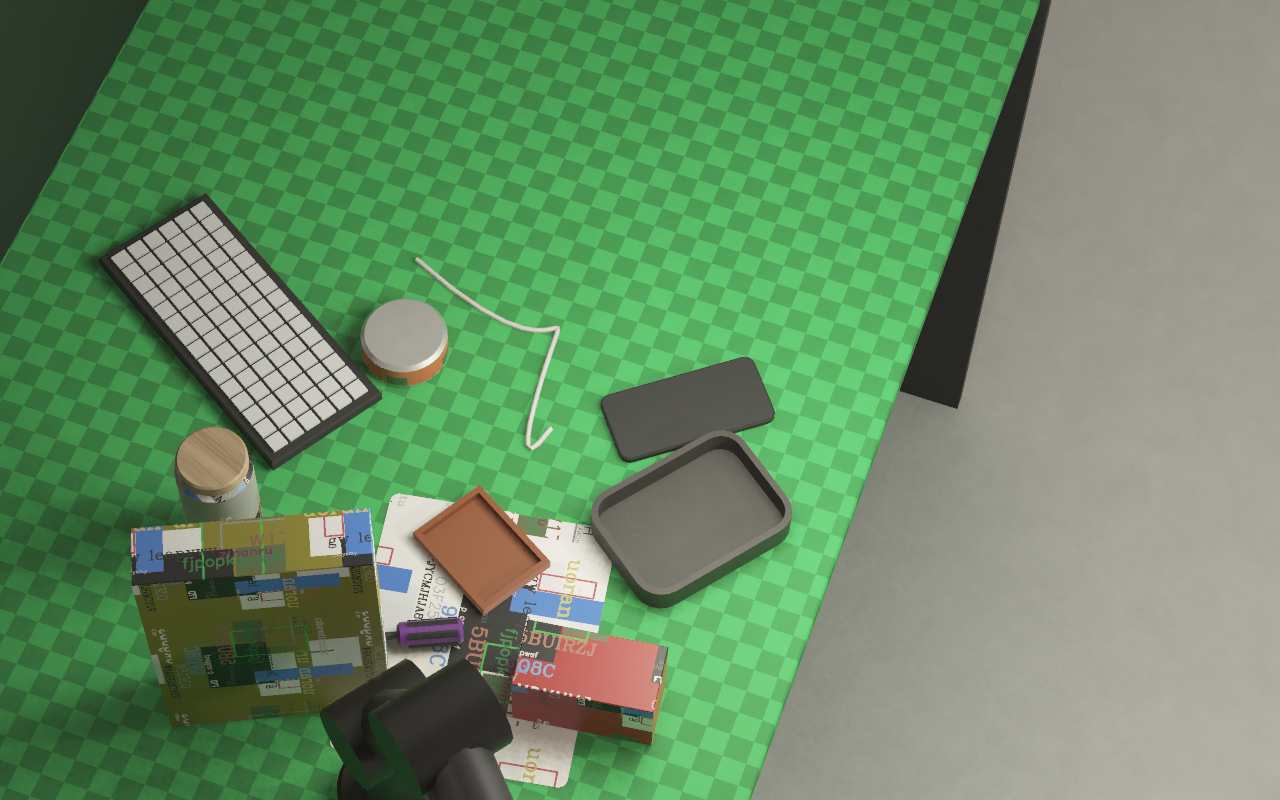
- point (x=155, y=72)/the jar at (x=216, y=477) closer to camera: jar at (x=216, y=477)
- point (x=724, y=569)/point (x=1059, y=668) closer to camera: point (x=724, y=569)
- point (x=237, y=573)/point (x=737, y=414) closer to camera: point (x=237, y=573)
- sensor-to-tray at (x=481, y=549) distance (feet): 9.1
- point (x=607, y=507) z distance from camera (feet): 9.1
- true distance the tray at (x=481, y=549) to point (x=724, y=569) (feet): 0.8
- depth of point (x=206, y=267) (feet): 9.5
